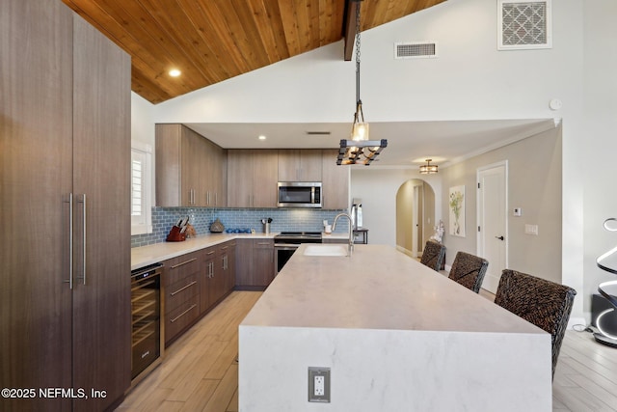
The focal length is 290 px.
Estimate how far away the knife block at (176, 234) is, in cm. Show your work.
Endpoints: (167, 235), (185, 235)
Actual size: about 23.5 cm
Size in pixels = 185 - 167 = 18 px
Depth = focal length * actual size / size in pixels = 290 * 23.5 / 18 = 378.6 cm
